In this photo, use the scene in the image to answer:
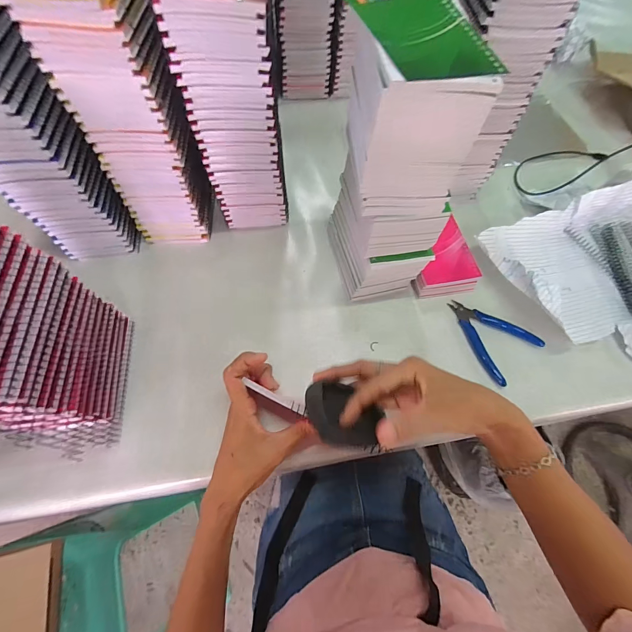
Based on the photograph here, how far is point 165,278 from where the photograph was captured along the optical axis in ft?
1.531

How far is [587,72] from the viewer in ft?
2.159

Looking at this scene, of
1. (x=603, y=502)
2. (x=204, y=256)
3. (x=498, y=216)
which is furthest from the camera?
(x=603, y=502)

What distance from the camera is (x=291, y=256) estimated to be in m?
0.492

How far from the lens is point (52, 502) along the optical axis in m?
0.362

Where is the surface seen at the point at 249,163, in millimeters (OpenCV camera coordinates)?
(-82, -188, 407)

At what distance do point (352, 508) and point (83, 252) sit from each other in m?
0.526

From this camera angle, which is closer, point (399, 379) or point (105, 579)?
point (399, 379)

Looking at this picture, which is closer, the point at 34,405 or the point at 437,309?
the point at 34,405

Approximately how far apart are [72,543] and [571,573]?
2.204 feet

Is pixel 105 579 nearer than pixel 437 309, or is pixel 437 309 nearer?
pixel 437 309

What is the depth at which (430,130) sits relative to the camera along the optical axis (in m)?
0.250

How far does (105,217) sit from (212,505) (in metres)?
0.362

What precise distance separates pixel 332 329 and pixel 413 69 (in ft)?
0.968

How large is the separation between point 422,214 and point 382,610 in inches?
15.56

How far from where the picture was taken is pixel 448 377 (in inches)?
11.79

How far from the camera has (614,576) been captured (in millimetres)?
273

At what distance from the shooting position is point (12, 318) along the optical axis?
0.264 m

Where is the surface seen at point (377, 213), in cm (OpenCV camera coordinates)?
(6.1, -10.2, 32.6)

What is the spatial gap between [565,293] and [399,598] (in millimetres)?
436

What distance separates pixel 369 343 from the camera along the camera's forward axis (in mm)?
436

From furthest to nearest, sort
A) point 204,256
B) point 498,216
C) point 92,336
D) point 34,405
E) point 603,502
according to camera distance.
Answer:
point 603,502 > point 498,216 > point 204,256 > point 92,336 > point 34,405

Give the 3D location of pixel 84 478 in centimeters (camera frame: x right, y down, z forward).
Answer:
(-25.1, 17.6, 36.6)
